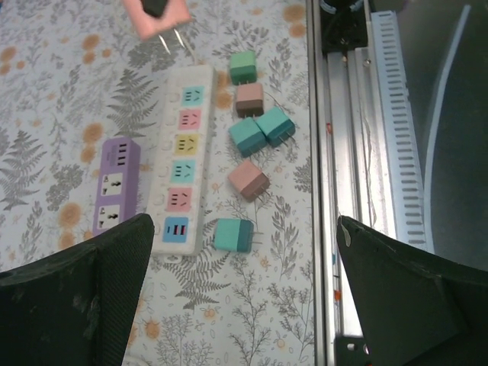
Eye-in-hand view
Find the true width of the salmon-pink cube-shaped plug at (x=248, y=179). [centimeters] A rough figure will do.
approx. 5 centimeters
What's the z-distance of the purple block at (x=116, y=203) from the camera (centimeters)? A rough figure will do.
approx. 43 centimeters
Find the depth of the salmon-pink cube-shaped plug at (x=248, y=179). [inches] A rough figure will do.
approx. 16 inches
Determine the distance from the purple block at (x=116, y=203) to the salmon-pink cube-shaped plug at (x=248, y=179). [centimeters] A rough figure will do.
approx. 20 centimeters
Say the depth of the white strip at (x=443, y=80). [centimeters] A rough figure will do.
approx. 42 centimeters
